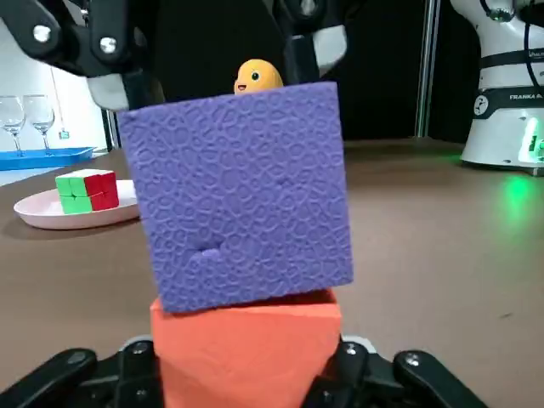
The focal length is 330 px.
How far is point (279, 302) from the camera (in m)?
0.099
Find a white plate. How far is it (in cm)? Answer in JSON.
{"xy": [32, 212], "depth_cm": 40.7}
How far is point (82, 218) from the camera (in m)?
0.371
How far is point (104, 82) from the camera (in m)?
0.127
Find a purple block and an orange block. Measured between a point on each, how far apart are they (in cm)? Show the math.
Purple block: pixel (239, 174), depth ≈ 8.6 cm
Orange block: pixel (257, 354), depth ≈ 9.9 cm
Difference in the image plane ≈ 5.3 cm
Depth difference = 9.9 − 8.6 = 1.3 cm
Straight-line distance = √(difference in the image plane² + depth difference²) = √(5.3² + 1.3²) = 5.5 cm
